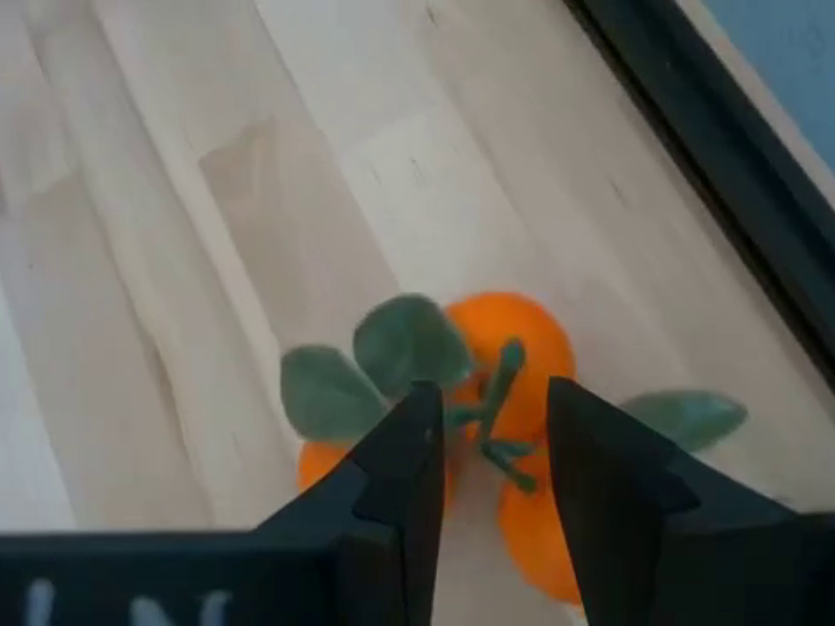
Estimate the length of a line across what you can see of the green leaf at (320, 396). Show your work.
Physical size ≈ 2.4 cm
Edge pixels: (291, 423), (355, 367)
Size in the image = sqrt((355 - 291)^2 + (423 - 367)^2) = 85 px
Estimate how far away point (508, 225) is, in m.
0.19
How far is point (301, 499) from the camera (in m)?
0.06
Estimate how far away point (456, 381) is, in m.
0.14
